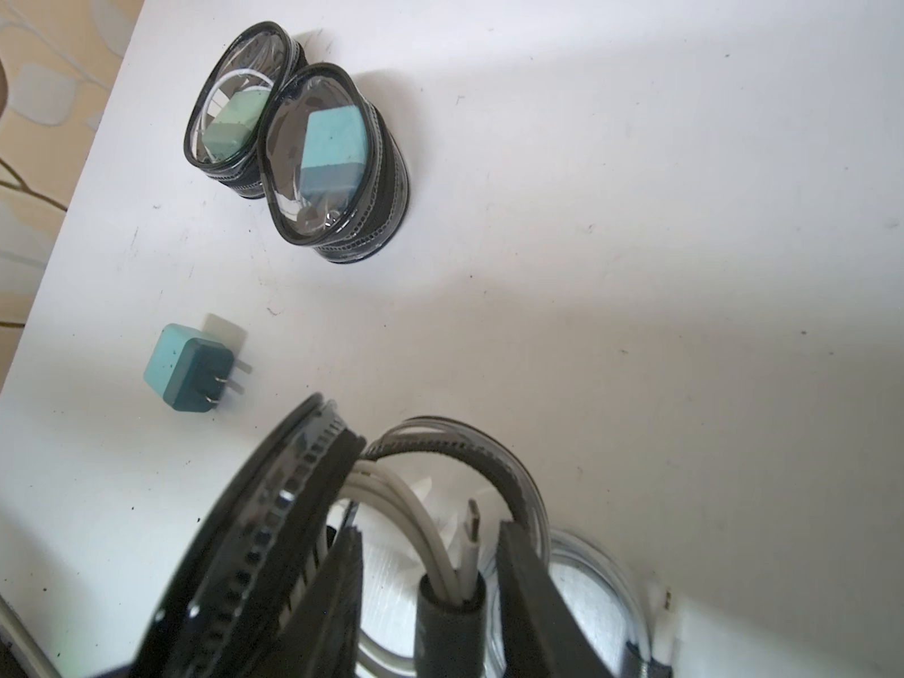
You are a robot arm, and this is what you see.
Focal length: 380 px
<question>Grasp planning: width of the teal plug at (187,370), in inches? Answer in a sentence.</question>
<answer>It's about 1.9 inches across.</answer>
